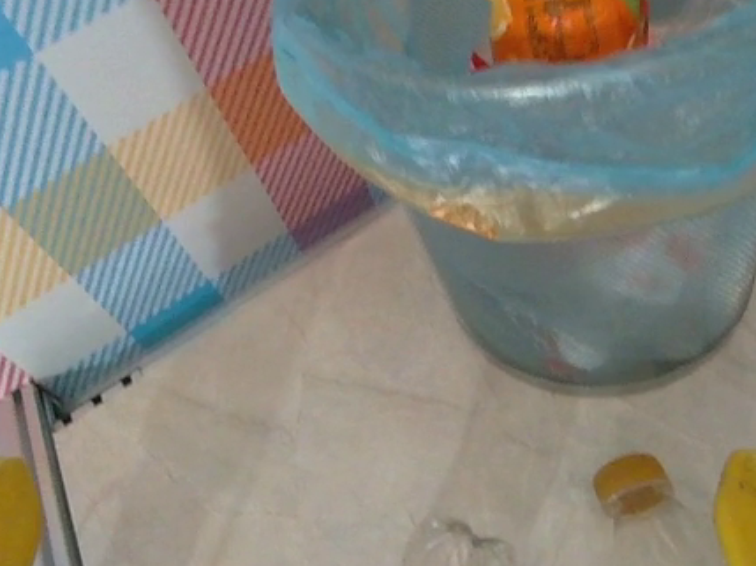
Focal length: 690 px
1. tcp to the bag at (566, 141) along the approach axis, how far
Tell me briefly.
Roughly 6.8 inches.
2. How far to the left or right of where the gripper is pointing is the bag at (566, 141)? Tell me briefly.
Roughly 2.8 inches to the right for the bag at (566, 141).
